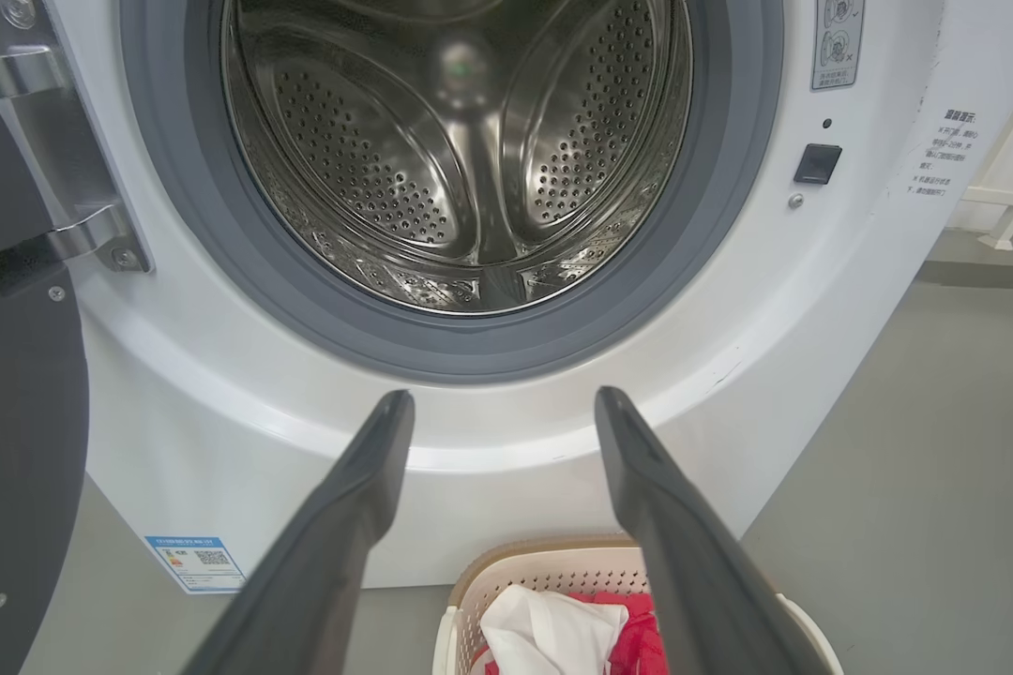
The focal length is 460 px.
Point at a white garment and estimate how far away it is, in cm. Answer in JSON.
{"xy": [551, 634], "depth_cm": 35.5}
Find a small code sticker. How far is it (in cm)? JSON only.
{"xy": [196, 556], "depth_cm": 45.2}
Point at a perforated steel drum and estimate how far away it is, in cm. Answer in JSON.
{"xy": [525, 188], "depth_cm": 61.1}
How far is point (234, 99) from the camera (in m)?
0.267
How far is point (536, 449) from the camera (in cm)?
39.3
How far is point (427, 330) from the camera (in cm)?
36.5
